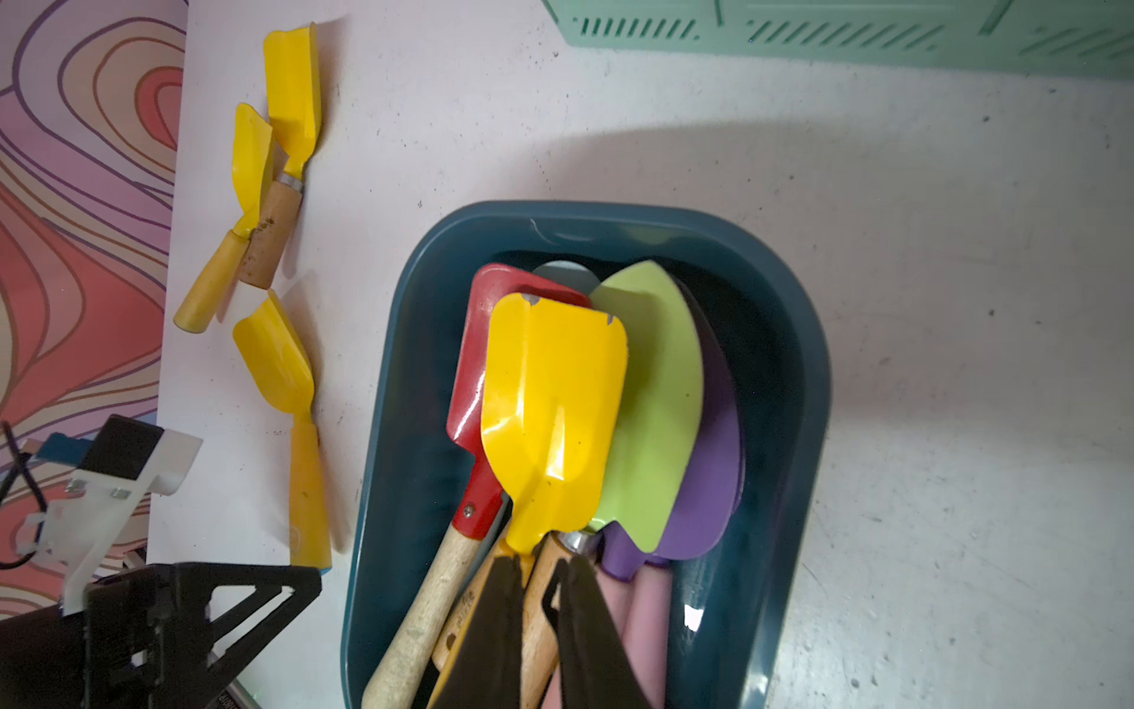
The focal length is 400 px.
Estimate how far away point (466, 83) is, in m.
0.248
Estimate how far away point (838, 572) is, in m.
0.151
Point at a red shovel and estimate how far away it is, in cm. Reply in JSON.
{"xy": [391, 688], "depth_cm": 17.6}
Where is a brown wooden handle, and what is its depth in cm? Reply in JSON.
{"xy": [273, 230], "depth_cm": 31.7}
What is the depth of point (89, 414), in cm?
47.7
